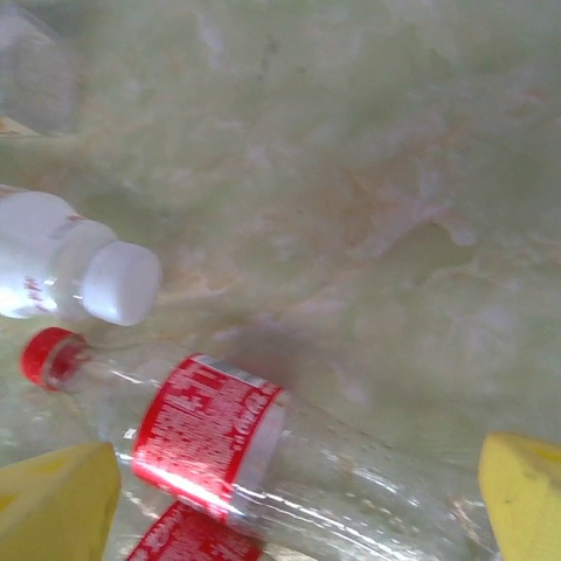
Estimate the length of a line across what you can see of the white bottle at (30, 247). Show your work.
Physical span ≈ 6.3 cm
Edge pixels: (14, 316), (43, 193)
Apparent span = √((43 - 14)² + (316 - 193)²) = 126 px
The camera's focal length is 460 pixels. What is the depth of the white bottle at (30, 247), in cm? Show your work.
Distance from the camera = focal length × physical span / apparent span = 460 × 6.3 / 126 = 23.0 cm
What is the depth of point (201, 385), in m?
0.193
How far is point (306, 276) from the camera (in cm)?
24.1
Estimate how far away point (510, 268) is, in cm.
21.8
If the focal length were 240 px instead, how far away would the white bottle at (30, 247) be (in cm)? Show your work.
Distance from the camera = focal length × physical span / apparent span = 240 × 6.3 / 126 = 12.0 cm
